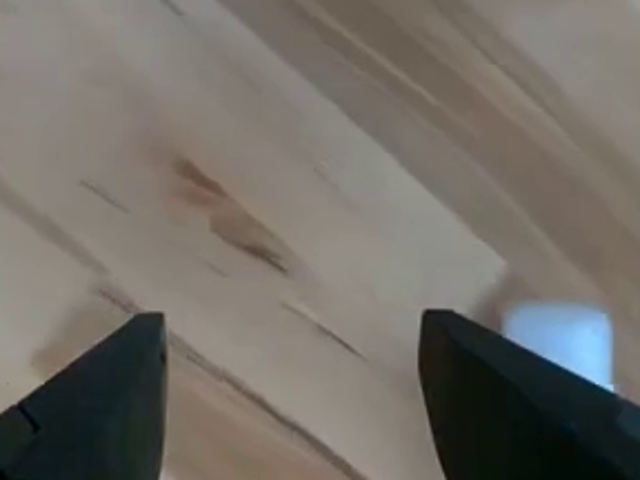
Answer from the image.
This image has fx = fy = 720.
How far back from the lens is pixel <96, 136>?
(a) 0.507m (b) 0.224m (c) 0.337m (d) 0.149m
(b)
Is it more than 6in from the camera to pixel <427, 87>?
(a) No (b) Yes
(b)
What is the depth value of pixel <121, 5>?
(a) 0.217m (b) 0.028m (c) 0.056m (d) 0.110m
(a)
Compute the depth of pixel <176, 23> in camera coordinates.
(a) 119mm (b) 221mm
(b)
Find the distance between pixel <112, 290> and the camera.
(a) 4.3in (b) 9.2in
(b)
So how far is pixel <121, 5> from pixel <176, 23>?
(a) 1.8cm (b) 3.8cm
(a)
